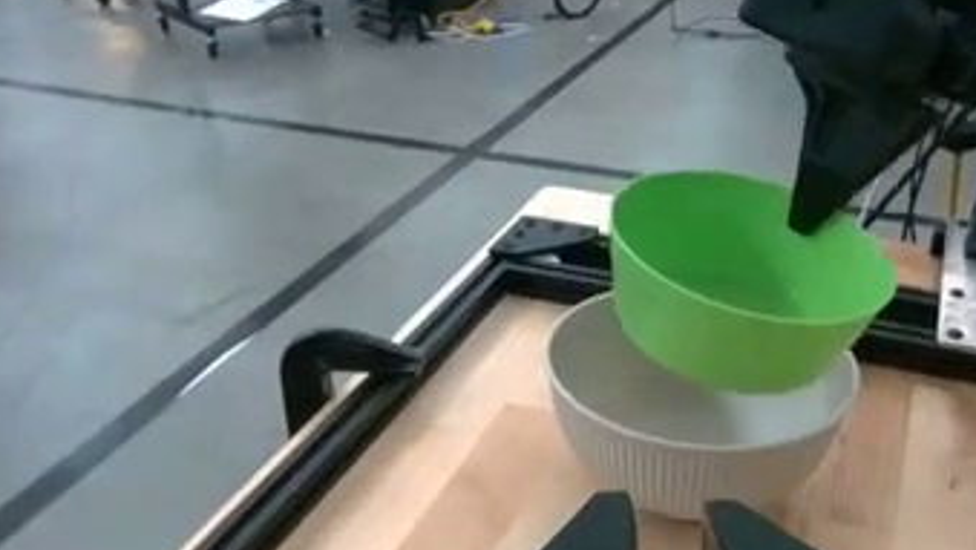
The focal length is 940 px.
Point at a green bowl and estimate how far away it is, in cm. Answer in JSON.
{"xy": [701, 251], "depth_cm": 42.8}
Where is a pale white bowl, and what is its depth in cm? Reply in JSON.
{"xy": [726, 453], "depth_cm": 38.8}
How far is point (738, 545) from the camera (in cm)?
9.1
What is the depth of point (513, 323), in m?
0.606
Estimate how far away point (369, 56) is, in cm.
390.4
